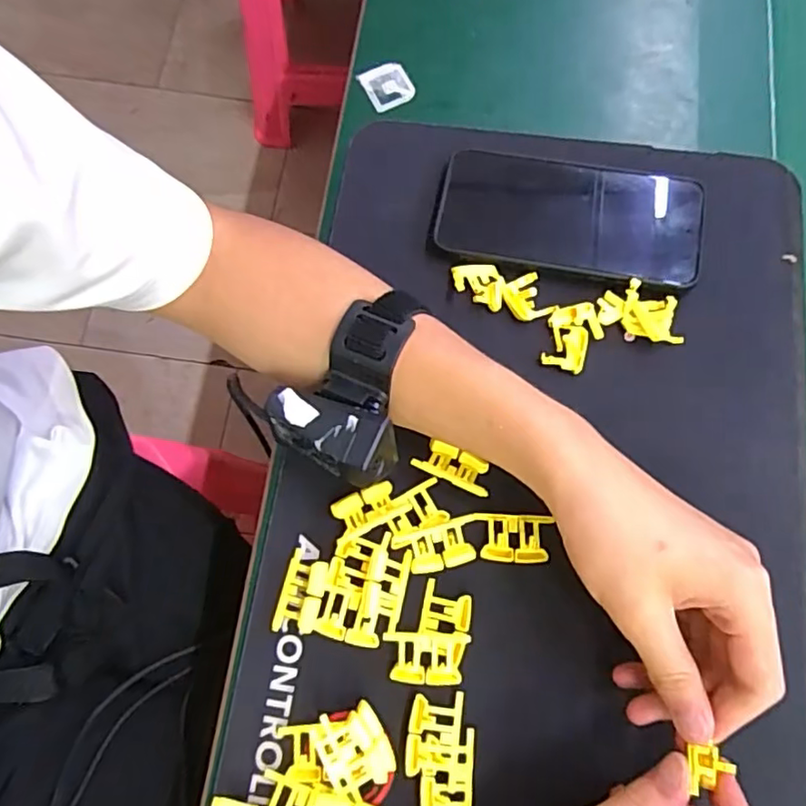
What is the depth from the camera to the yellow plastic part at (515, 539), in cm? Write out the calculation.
Opposite edges: (479, 555), (548, 555)
True span across the view: about 3.8 cm
Span in the image = 548 - 479 = 69 px
Focal length: about 600 px
Distance = focal length * true span / span in the image = 600 * 3.8 / 69 = 33.0 cm
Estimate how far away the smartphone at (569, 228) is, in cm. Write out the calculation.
Opposite edges: (437, 201), (701, 238)
True span across the view: about 17.1 cm
Span in the image = sqrt((701 - 437)^2 + (238 - 201)^2) = 267 px
Distance = focal length * true span / span in the image = 600 * 17.1 / 267 = 38.4 cm
